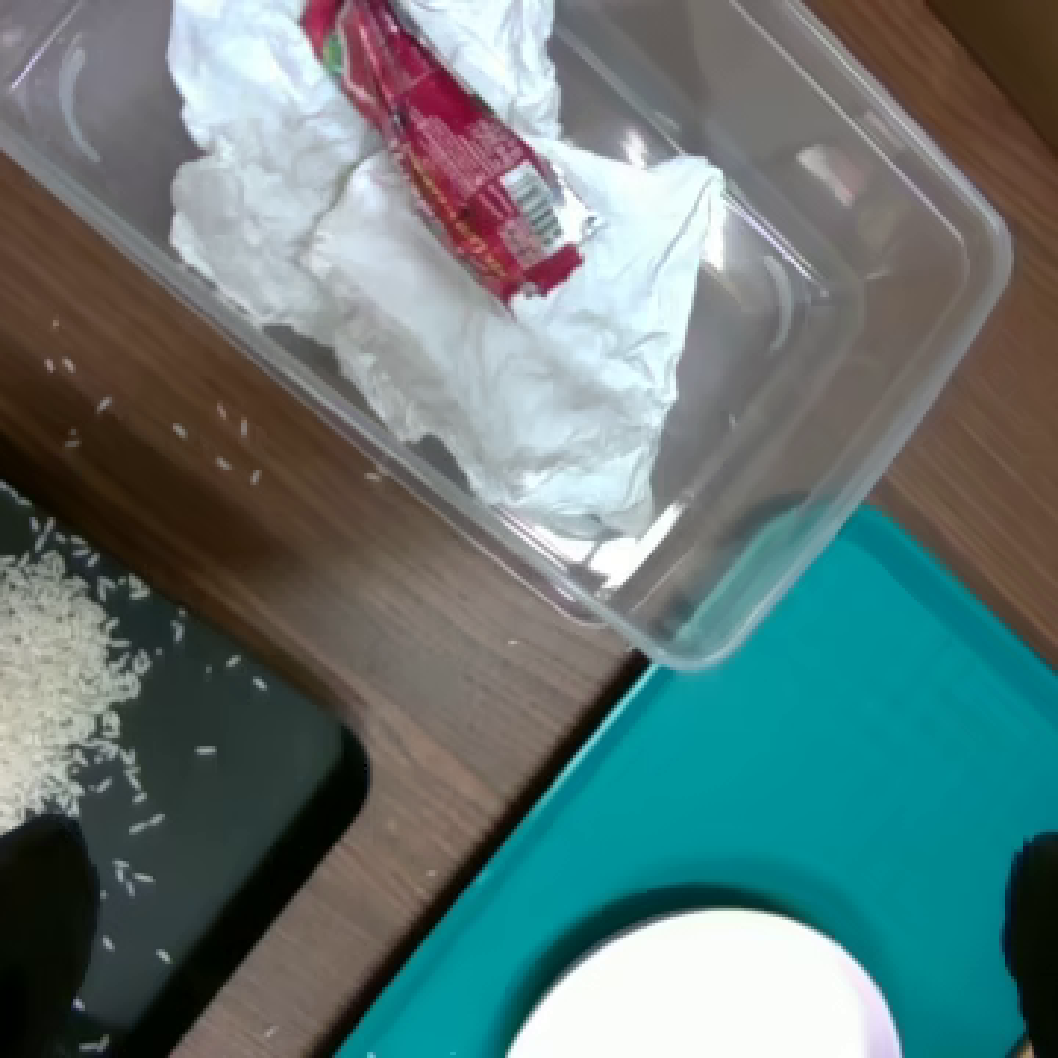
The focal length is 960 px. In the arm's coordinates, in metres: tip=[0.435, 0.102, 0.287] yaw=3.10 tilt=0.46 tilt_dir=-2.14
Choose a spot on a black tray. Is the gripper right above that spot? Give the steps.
Black tray: at (263, 803)
Where the gripper would land: (377, 569)
Offset right in the picture ≈ -0.045 m
Offset up in the picture ≈ -0.092 m
Picture right, in the arm's axes = (cos(yaw), sin(yaw)) = (cos(3.10), sin(3.10)) = (-0.999, 0.042)
Picture up, in the arm's axes = (-sin(yaw), cos(yaw)) = (-0.042, -0.999)
Move = offset right × picture right + offset up × picture up = -0.045 × (-0.999, 0.042) + (-0.092) × (-0.042, -0.999) = (0.049, 0.090) m
Target = tip + move = (0.435, 0.102) + (0.049, 0.090) = (0.484, 0.192) m
Distance to move = √(0.049² + 0.090²) = 0.102 m
Lined up (within 0.02 m)? 0.102 ≥ 0.02, so no
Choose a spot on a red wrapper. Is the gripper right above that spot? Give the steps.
Red wrapper: at (504, 210)
Where the gripper would land: (377, 569)
Offset right in the picture ≈ 0.043 m
Offset up in the picture ≈ 0.134 m
Picture right, in the arm's axes = (cos(yaw), sin(yaw)) = (cos(3.10), sin(3.10)) = (-0.999, 0.042)
Picture up, in the arm's axes = (-sin(yaw), cos(yaw)) = (-0.042, -0.999)
Move = offset right × picture right + offset up × picture up = 0.043 × (-0.999, 0.042) + 0.134 × (-0.042, -0.999) = (-0.049, -0.132) m
Target = tip + move = (0.435, 0.102) + (-0.049, -0.132) = (0.386, -0.030) m
Distance to move = √((-0.049)² + (-0.132)²) = 0.141 m
Lined up (within 0.02 m)? 0.141 ≥ 0.02, so no
